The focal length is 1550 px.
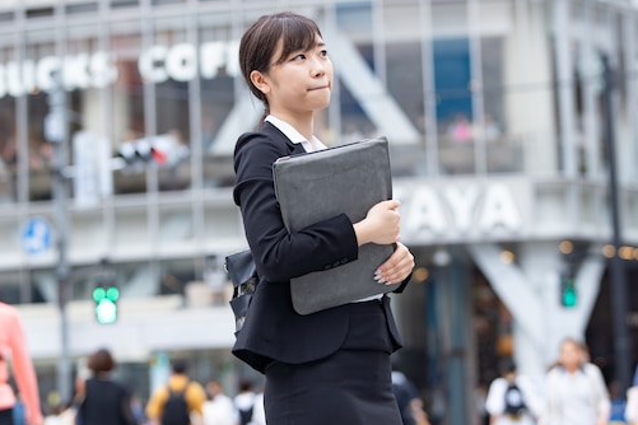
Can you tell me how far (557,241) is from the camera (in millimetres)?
35636

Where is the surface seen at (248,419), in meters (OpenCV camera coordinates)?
(-0.96, 2.83, 21.15)

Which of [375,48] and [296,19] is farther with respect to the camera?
[375,48]

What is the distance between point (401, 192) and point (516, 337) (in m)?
4.29

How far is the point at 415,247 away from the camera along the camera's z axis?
3595 centimetres

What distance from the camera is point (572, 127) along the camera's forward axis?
117 ft

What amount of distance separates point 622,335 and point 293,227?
26566mm

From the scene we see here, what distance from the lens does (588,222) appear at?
36328 millimetres

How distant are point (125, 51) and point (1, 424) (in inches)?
1186

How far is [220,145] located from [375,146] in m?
32.4

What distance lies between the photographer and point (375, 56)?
1418 inches

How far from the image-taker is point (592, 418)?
52.4 feet

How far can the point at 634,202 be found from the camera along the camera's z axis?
37149 mm

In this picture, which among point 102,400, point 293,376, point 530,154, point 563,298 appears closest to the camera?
point 293,376

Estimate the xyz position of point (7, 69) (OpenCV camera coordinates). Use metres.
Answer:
(-7.59, -3.48, 37.50)

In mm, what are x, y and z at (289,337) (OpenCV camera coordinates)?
(-73, 314, 3871)

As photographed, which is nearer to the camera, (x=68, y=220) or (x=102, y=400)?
(x=102, y=400)

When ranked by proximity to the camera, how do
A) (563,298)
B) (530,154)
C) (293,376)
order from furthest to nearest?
(530,154) → (563,298) → (293,376)

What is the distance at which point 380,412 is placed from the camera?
3926 millimetres

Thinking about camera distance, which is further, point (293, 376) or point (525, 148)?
point (525, 148)

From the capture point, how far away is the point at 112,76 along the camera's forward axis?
120ft

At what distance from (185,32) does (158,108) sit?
191cm

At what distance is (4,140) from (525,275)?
42.5 feet
